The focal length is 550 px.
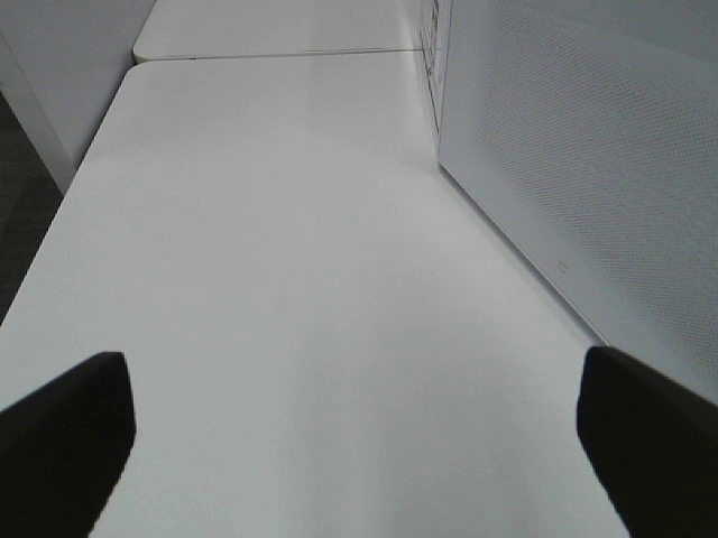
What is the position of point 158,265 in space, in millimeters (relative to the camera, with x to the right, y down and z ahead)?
(-166, 17, 466)

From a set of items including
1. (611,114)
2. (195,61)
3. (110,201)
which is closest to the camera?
(611,114)

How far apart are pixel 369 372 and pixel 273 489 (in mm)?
96

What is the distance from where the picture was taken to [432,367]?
15.00 inches

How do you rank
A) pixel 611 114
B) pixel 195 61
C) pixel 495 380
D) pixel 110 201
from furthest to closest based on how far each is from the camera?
pixel 195 61, pixel 110 201, pixel 495 380, pixel 611 114

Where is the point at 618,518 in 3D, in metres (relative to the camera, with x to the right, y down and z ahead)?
(0.145, 0.151, 0.309)

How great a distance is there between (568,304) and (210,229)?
0.30 m

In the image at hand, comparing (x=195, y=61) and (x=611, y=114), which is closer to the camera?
(x=611, y=114)

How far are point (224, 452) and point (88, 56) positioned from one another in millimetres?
485

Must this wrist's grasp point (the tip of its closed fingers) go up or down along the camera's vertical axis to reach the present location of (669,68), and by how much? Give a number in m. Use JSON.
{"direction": "up", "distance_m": 0.114}

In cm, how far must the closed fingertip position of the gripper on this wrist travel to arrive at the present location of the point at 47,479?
5.9

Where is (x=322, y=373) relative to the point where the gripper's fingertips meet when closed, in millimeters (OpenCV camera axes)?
(-24, 58, 263)

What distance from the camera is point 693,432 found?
86mm

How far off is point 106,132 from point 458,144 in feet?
1.25

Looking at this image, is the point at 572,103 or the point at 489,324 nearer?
the point at 572,103

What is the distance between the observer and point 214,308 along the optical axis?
1.408ft

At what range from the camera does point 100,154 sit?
0.58 metres

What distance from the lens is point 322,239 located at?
0.47m

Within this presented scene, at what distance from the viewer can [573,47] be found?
12.39 inches

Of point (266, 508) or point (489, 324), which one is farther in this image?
point (489, 324)

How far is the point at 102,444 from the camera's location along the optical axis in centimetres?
10.7

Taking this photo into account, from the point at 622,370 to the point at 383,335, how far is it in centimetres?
30.0

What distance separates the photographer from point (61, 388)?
0.10 metres

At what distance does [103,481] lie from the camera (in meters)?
0.11

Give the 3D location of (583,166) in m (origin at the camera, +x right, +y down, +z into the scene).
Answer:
(0.138, -0.048, 0.338)

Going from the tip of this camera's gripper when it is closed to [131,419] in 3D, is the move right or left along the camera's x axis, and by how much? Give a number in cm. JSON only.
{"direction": "left", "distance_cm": 4.8}

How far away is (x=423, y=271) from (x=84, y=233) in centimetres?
30.4
